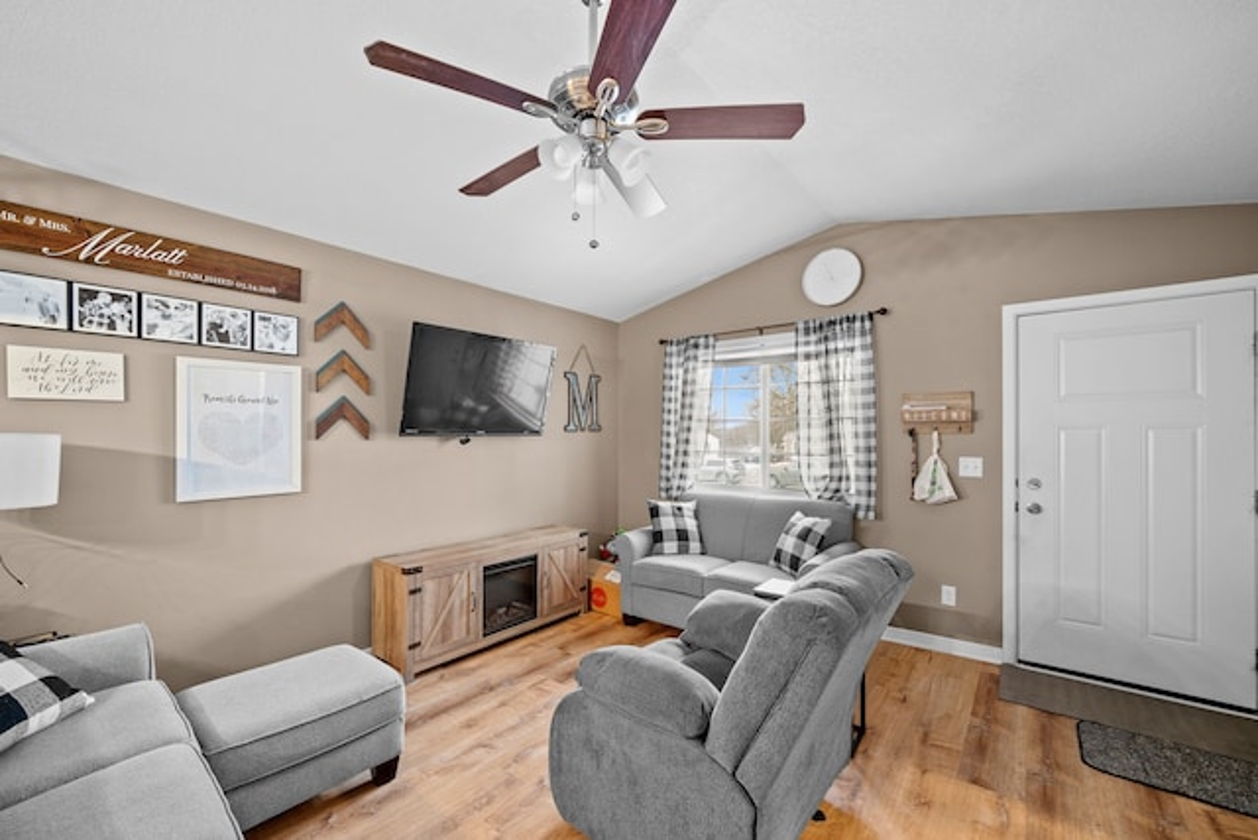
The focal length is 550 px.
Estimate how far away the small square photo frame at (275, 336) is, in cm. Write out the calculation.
Endpoints: (252, 334), (298, 334)
Actual size: about 24.5 cm
Size in pixels = 298 - 252 = 46 px
Distance = focal length * actual size / size in pixels = 550 * 24.5 / 46 = 292.9 cm
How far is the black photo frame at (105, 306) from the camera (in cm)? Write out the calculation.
Endpoints: (71, 308), (138, 308)
Actual size: about 28.8 cm
Size in pixels = 138 - 71 = 67 px
Distance = focal length * actual size / size in pixels = 550 * 28.8 / 67 = 236.4 cm
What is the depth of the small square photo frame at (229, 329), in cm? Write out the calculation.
Endpoints: (200, 326), (252, 326)
Actual size: about 25.7 cm
Size in pixels = 252 - 200 = 52 px
Distance = focal length * actual size / size in pixels = 550 * 25.7 / 52 = 271.8 cm
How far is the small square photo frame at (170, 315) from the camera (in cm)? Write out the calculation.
Endpoints: (140, 318), (200, 318)
Actual size: about 27.8 cm
Size in pixels = 200 - 140 = 60 px
Distance = focal length * actual size / size in pixels = 550 * 27.8 / 60 = 254.8 cm
